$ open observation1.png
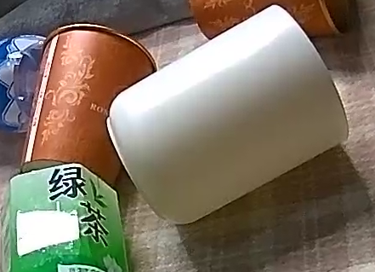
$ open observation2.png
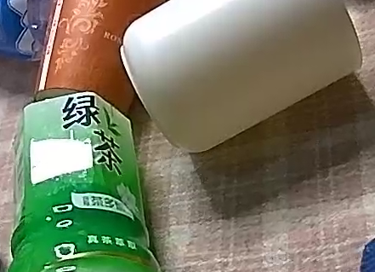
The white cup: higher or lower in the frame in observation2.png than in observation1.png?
higher
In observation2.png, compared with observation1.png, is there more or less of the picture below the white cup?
more
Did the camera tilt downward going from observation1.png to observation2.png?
yes
